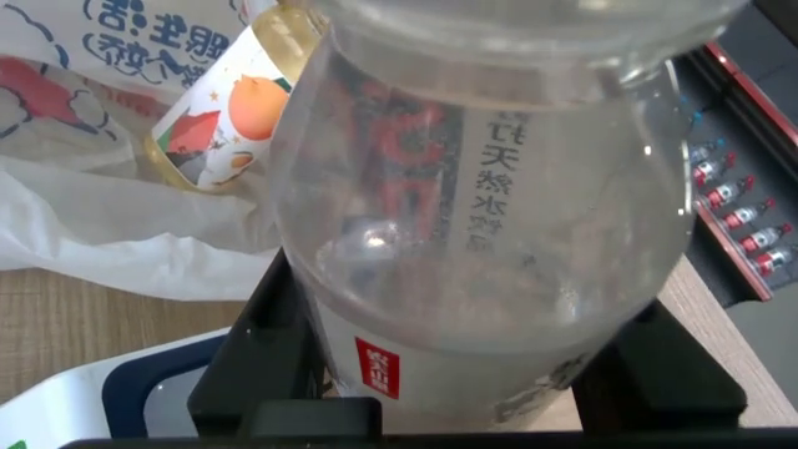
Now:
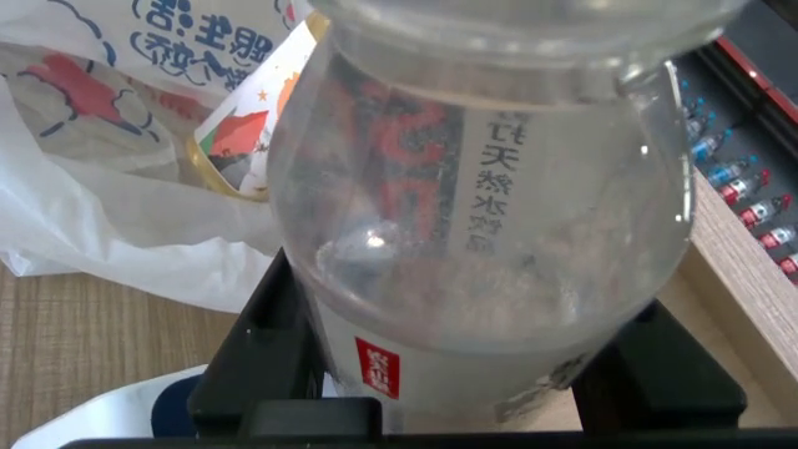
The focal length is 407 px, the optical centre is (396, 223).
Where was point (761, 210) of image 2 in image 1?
[726, 191]
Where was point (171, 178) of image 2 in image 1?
[129, 176]
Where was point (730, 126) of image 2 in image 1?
[700, 110]
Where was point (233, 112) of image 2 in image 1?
[187, 112]
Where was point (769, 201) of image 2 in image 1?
[734, 182]
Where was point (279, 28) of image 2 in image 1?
[236, 25]
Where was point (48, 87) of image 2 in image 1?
[2, 91]
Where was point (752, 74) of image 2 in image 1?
[722, 59]
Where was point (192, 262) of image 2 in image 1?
[141, 257]
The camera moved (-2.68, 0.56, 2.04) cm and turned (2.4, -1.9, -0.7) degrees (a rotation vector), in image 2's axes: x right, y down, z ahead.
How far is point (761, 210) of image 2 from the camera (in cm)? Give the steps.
In image 1: (726, 191)
Lens distortion: small
Without the rotation = (726, 191) rotated by (-2.4, 1.9, 0.7) degrees = (748, 212)
Parallax in x = 748 - 761 = -13 px
Pixels from centre = 748 - 396 = 352 px
Depth = (focal length × move right - pixels from centre × move ahead) / parallax = (407 × (-2.68) - 352 × 2.04) / (-13) = (-1090.76 - 718.08) / (-13) = -1808.84 / (-13) = 139.1 cm
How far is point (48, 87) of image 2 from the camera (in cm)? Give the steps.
In image 1: (2, 91)
Lens distortion: small
Without the rotation = (2, 91) rotated by (-2.4, 1.9, 0.7) degrees = (33, 109)
Parallax in y = 109 - 87 = 22 px
Pixels from centre = 109 - 223 = -114 px
Depth = (focal length × move down - pixels from centre × move ahead) / parallax = (407 × 0.56 - (-114) × 2.04) / 22 = (227.92 - (-232.56)) / 22 = 460.48 / 22 = 20.9 cm
